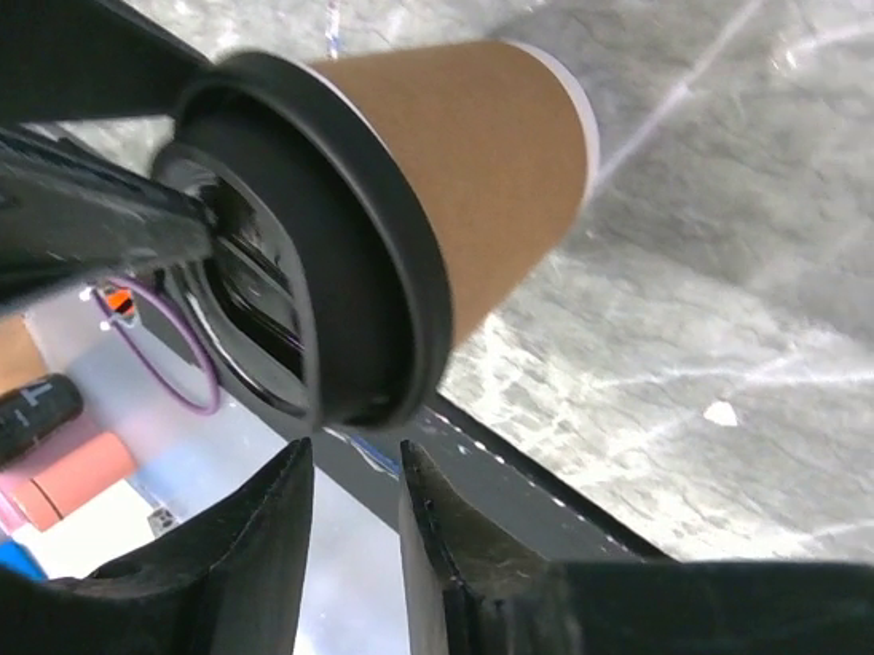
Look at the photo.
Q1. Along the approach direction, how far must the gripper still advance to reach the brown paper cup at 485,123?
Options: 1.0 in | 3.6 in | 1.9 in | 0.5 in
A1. 1.9 in

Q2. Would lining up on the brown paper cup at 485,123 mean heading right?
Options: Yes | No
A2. Yes

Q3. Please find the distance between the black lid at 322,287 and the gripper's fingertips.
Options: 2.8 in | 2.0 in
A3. 2.0 in

